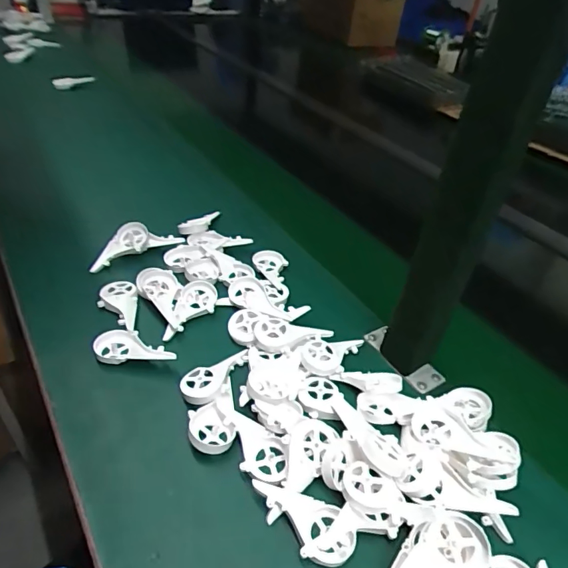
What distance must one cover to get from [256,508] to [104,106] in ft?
3.03

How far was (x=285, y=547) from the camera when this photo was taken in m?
0.37

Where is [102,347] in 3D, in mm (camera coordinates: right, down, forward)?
(-200, 70, 500)

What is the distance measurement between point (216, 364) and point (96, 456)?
144mm

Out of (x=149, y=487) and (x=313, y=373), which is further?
(x=313, y=373)

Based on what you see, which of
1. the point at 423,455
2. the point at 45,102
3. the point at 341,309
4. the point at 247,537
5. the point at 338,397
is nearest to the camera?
the point at 247,537

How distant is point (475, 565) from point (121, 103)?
102.1 centimetres

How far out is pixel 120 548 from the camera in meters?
0.36

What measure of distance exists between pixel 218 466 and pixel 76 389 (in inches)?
6.78

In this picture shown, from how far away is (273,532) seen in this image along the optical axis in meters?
0.38

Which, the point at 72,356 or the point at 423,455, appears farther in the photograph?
the point at 72,356

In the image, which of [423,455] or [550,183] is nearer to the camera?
[423,455]

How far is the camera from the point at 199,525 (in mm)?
377

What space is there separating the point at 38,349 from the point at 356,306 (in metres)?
0.38

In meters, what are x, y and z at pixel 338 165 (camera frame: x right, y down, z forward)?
(0.230, -0.496, 1.908)

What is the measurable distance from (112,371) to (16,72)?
3.245ft

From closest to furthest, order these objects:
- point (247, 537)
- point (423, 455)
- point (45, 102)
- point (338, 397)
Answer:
point (247, 537) → point (423, 455) → point (338, 397) → point (45, 102)

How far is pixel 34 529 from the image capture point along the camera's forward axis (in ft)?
3.41

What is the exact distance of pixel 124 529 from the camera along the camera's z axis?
367mm

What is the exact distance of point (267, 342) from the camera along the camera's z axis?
505mm

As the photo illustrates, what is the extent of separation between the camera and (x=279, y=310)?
0.56 meters

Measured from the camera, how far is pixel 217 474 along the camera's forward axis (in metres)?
0.41

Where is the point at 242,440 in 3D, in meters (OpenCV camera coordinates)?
(-0.040, 0.149, 0.432)
